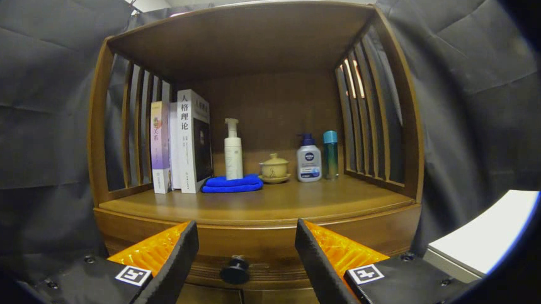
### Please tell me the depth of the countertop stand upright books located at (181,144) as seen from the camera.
16.8 in

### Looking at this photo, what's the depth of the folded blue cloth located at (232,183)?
17.4 in

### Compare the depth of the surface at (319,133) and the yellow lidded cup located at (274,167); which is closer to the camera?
The yellow lidded cup located at (274,167)

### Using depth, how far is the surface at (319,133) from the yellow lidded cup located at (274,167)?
7.6 in

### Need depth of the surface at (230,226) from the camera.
10.2 in

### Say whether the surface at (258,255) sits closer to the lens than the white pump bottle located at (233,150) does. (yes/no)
Yes

